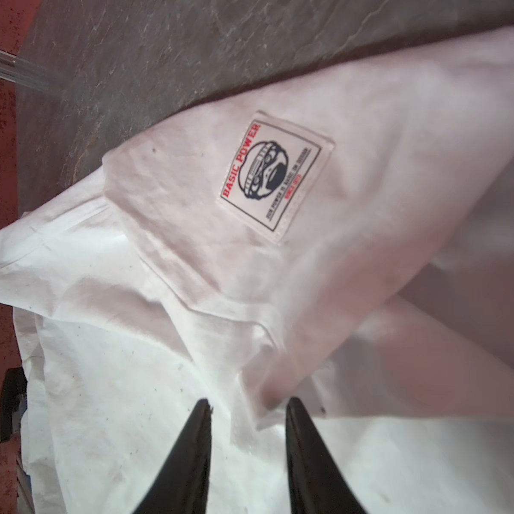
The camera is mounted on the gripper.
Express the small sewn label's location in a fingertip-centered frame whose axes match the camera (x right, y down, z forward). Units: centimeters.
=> (1.6, -8.6, 1.9)
